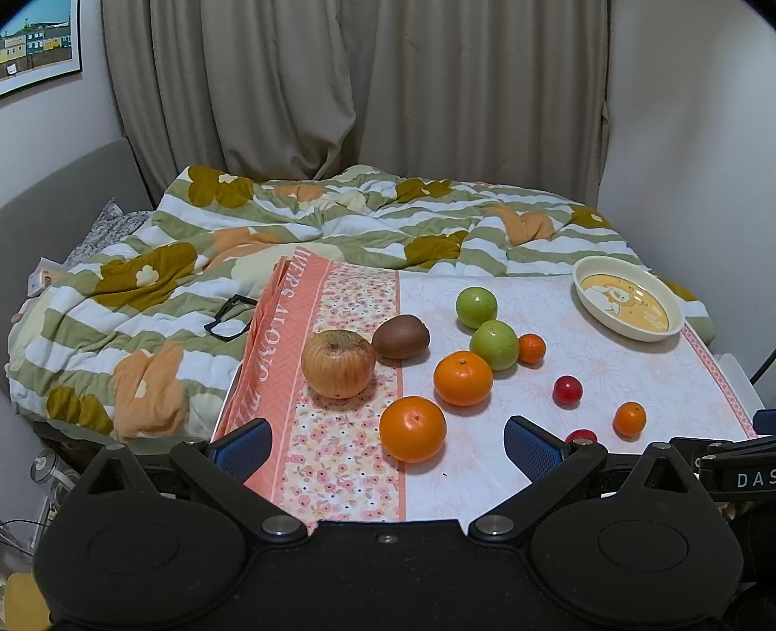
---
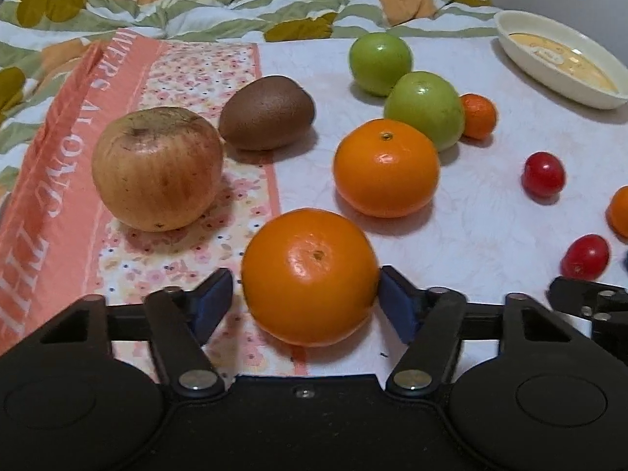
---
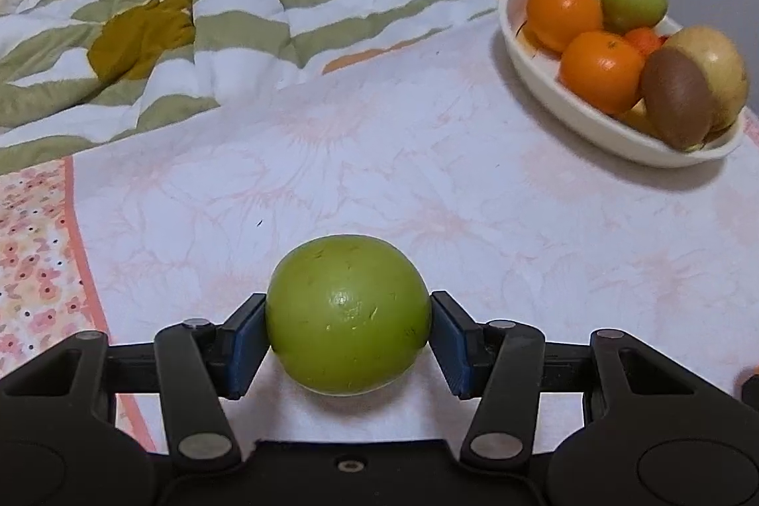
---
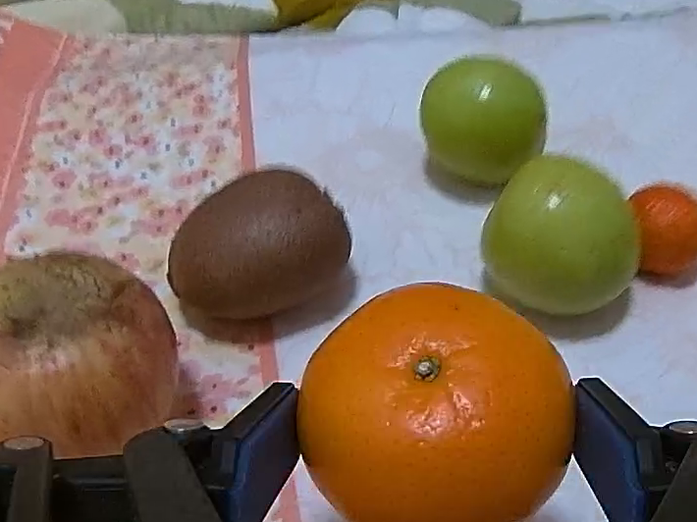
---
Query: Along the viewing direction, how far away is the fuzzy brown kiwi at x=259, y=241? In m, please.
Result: around 0.23 metres
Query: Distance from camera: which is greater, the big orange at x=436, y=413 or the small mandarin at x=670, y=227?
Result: the small mandarin
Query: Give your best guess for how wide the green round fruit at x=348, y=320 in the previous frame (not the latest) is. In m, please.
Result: around 0.05 metres
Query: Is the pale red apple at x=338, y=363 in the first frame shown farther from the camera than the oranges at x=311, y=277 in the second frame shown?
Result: yes
